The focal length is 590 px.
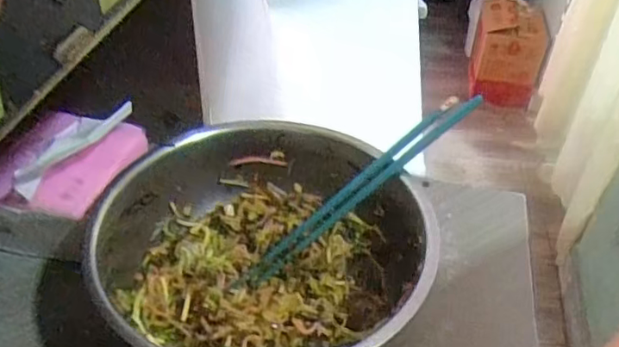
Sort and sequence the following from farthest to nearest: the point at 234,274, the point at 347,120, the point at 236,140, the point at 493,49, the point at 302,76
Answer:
the point at 493,49, the point at 347,120, the point at 302,76, the point at 236,140, the point at 234,274

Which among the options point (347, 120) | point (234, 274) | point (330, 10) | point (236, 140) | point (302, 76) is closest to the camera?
point (234, 274)

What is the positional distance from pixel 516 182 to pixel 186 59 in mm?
1815

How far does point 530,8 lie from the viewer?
237.3cm

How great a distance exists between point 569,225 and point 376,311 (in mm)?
1258

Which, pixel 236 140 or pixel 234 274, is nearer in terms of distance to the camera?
pixel 234 274

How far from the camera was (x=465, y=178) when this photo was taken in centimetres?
204.3

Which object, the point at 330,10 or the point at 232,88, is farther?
the point at 232,88

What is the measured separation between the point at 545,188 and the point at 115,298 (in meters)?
1.914

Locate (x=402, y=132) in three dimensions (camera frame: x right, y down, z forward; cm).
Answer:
(22.1, -9.9, 139.2)

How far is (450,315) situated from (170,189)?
23.2cm

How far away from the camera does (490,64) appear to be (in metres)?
2.191

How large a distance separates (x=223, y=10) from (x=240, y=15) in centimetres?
3.0

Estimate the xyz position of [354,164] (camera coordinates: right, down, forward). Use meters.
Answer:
(0.037, -0.008, 0.471)

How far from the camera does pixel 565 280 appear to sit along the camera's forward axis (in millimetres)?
1571

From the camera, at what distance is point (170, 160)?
0.447 m

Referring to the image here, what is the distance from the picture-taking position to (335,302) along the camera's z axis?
41.2 centimetres

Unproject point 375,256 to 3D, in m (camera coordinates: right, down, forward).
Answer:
(0.050, 0.063, 0.444)

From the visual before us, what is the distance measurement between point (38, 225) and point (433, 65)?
87.93 inches

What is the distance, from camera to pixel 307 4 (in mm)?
1040

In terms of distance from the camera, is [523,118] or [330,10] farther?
[523,118]

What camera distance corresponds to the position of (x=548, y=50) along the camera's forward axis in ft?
7.407

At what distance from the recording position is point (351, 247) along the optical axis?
17.83 inches
